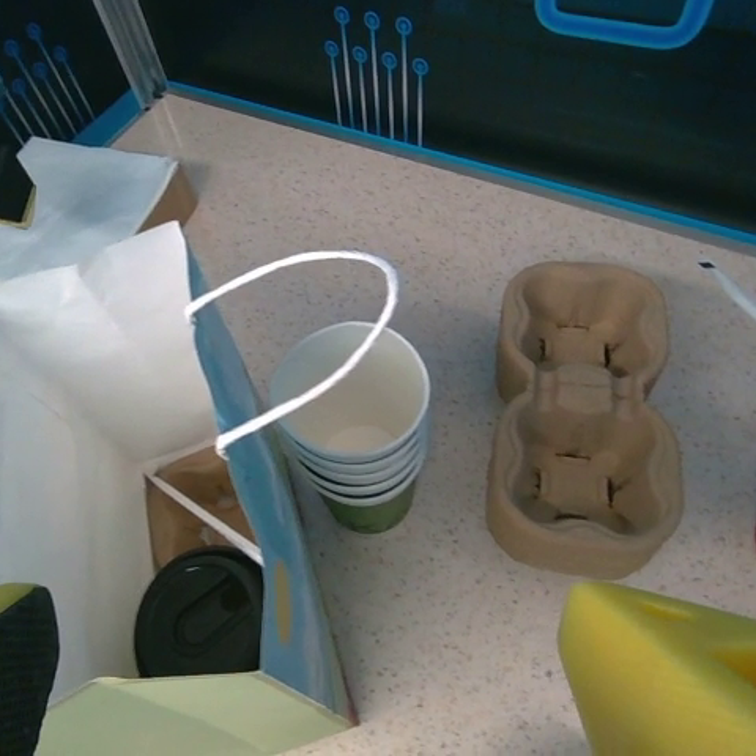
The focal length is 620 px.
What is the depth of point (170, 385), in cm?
39.4
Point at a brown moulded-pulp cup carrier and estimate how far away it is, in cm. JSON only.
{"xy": [585, 416], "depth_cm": 39.1}
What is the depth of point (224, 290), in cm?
25.6
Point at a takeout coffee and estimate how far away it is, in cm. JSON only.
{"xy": [200, 611], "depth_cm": 32.5}
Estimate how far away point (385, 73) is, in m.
0.667
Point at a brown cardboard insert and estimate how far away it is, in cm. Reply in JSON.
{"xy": [172, 533], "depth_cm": 45.9}
